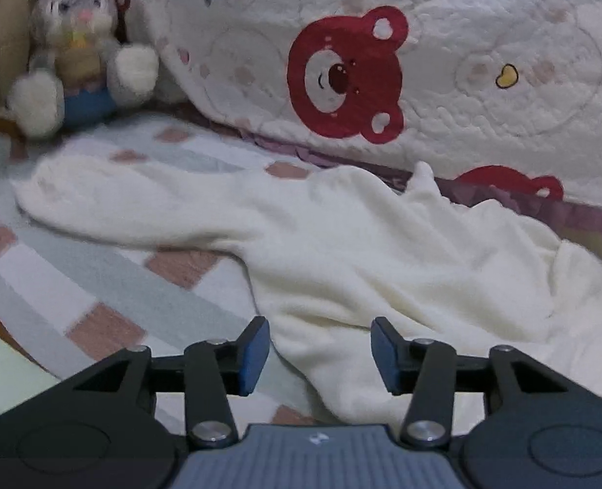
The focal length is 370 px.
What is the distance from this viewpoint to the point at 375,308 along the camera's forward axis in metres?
0.328

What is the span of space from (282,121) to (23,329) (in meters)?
0.545

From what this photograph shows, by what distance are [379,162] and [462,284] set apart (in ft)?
1.069

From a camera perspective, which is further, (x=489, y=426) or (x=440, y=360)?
(x=440, y=360)

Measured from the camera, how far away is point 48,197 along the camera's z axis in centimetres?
41.5

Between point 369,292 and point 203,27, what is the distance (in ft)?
1.983

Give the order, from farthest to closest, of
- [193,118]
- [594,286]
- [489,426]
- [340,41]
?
[193,118]
[340,41]
[594,286]
[489,426]

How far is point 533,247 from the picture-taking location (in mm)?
446

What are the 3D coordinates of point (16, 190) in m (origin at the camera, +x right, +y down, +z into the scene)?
(-0.416, -0.078, 0.413)

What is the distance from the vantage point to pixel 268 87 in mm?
633

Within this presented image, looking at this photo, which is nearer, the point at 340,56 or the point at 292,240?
the point at 292,240

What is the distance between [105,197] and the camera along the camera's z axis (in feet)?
1.478

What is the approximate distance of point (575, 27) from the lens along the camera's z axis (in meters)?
0.363

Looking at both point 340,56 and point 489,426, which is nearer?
point 489,426

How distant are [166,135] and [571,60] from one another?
71.2cm

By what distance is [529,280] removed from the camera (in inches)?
16.34

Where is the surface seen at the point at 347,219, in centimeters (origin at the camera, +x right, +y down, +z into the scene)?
(5.7, -3.1, 44.4)

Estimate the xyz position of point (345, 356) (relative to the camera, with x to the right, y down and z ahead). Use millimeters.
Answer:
(38, 96, 305)

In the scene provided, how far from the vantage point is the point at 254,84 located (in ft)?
2.098

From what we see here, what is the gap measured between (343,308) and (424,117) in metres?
0.372

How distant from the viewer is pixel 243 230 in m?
0.411

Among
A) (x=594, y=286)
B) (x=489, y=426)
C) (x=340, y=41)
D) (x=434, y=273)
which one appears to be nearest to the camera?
(x=489, y=426)

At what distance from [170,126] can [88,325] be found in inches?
19.31
